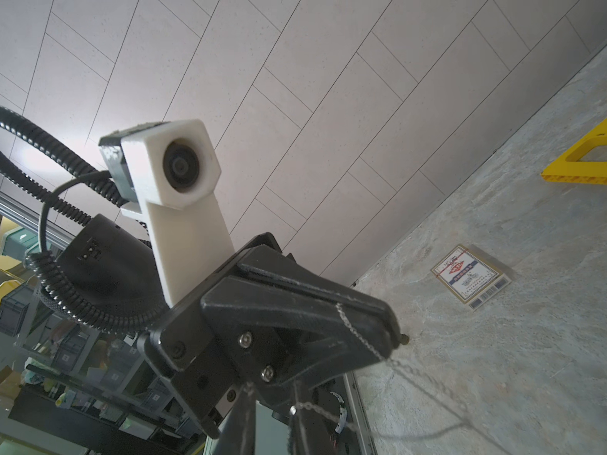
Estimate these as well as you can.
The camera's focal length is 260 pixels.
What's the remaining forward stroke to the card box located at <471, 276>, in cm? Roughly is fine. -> Roughly 26 centimeters.
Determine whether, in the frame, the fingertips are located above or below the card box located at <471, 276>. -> In the frame, the fingertips are below the card box located at <471, 276>.
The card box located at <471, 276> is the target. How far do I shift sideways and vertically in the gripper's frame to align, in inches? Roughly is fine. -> Go 12 inches to the right and 5 inches down.
